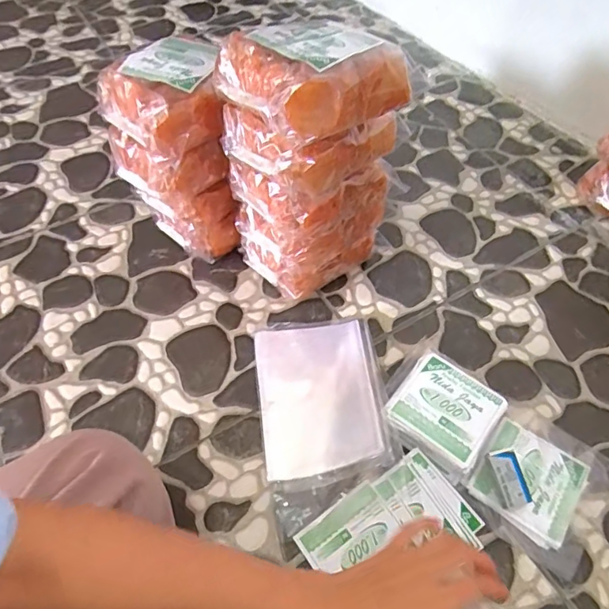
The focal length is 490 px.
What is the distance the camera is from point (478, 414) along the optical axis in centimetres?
51.0

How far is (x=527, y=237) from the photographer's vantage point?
0.698 metres

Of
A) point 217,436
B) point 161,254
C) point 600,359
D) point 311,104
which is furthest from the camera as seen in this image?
point 161,254

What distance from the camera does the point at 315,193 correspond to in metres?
0.486

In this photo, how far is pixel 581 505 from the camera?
49.0 cm

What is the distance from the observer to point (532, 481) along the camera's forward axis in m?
0.499

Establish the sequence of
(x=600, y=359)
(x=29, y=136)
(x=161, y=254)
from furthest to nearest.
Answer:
(x=29, y=136) > (x=161, y=254) > (x=600, y=359)

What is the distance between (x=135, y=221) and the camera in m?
0.700

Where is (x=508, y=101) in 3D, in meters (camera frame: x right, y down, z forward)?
(0.357, -0.355, 0.865)

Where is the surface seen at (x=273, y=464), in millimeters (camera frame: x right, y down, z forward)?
(-32, 166, 511)

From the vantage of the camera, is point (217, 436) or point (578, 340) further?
point (578, 340)

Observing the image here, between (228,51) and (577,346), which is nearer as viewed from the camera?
(228,51)

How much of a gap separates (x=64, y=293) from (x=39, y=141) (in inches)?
12.06

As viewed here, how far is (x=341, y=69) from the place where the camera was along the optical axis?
40.0 centimetres

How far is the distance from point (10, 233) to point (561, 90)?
877mm

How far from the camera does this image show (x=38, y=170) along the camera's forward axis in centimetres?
75.0

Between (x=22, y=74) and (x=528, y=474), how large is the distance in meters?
1.002

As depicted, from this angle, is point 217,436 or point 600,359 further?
point 600,359

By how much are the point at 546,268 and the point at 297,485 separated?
1.438 ft

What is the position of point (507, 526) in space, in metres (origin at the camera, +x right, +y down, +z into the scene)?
(0.196, 0.215, 0.478)

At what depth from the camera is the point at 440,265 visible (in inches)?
26.48

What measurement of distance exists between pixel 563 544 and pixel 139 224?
632 millimetres

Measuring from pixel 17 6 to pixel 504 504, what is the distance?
121.2 centimetres
